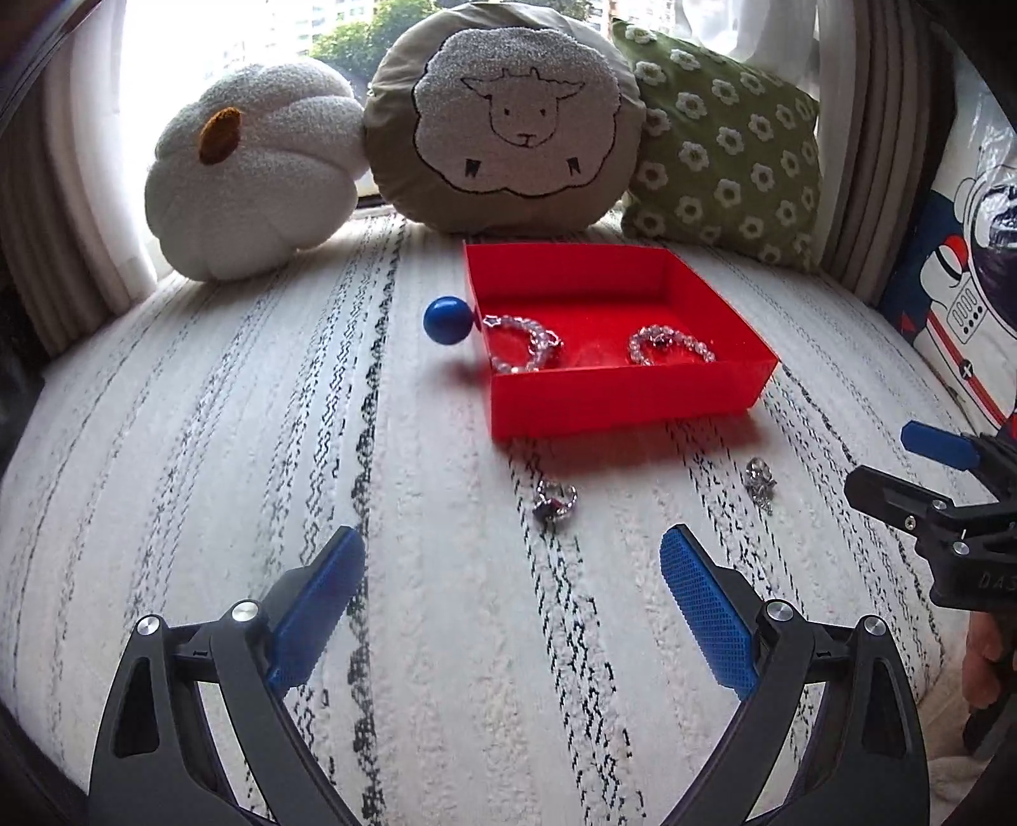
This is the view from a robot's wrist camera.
**Question:** If the goal is to get the white pumpkin pillow at column 255, row 170 farther from the photo's vertical midline, should I tap its left or right side?
1) right
2) left
**Answer:** 1

**Question:** If the camera turned away from the green flowered pillow at column 729, row 164 by mistake, from which edge of the view would the green flowered pillow at column 729, row 164 leave, left or right?
1) left
2) right
**Answer:** 2

